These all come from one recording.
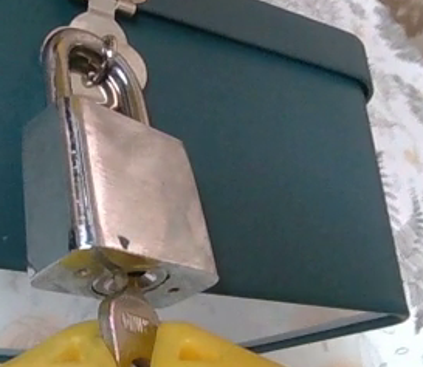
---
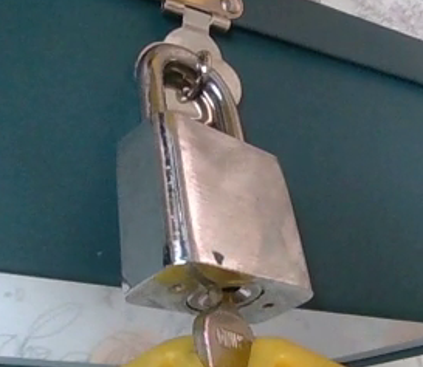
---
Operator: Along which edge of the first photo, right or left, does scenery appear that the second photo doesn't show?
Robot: right
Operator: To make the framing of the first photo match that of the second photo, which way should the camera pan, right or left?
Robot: left
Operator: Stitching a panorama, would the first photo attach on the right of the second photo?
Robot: yes
